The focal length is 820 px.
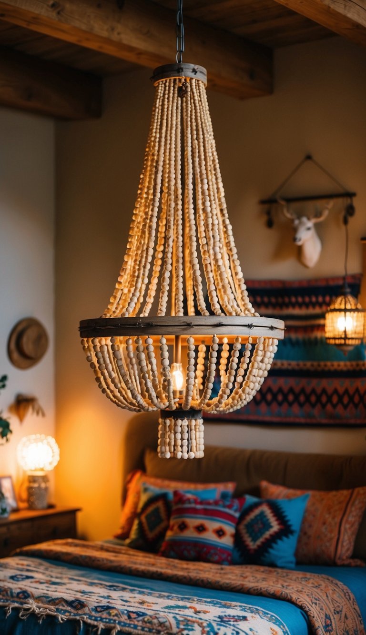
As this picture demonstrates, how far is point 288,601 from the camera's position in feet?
10.6

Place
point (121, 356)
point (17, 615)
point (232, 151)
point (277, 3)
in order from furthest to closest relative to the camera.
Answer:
point (232, 151) → point (277, 3) → point (17, 615) → point (121, 356)

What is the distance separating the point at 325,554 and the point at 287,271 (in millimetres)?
1509

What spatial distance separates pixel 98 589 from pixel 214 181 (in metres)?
1.92

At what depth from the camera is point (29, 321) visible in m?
5.13

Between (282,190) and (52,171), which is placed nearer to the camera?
(282,190)

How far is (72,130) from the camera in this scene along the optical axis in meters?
5.36

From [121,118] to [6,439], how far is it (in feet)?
6.86

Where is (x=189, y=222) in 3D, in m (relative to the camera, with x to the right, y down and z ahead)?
(0.02, -0.25, 2.14)

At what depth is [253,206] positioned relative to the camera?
182 inches

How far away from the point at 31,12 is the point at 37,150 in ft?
6.55

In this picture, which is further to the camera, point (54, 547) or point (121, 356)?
point (54, 547)

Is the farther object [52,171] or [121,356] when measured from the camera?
[52,171]

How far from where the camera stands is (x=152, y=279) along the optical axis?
2223mm

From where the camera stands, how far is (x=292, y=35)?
14.2ft

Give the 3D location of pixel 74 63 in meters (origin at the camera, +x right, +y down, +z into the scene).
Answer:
(-0.66, -1.53, 4.93)

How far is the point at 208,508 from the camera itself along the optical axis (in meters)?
4.01

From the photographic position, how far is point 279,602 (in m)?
3.19

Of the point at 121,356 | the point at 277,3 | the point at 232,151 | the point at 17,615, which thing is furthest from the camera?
the point at 232,151

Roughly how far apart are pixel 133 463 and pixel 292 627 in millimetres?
1938

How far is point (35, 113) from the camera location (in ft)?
17.2

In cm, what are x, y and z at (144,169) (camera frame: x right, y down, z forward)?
(-10, -40, 221)

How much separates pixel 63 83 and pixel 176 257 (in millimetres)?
3192
